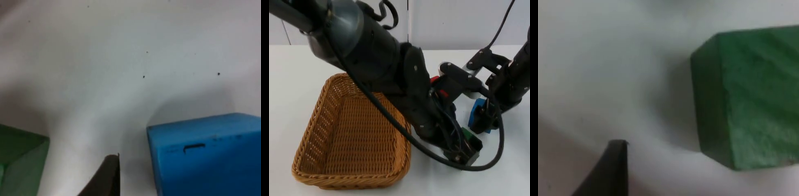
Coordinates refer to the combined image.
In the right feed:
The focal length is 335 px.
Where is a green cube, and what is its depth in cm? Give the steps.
Location: (755, 97)
Edges: (749, 30), (760, 167)
Size in pixels = √((760 - 749)² + (167 - 30)²) = 137 px
Real size ≈ 4.8 cm
Depth = focal length · real size / size in pixels = 335 · 4.8 / 137 = 11.7 cm
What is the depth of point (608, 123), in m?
0.17
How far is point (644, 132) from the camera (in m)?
0.17
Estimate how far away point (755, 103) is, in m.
0.12
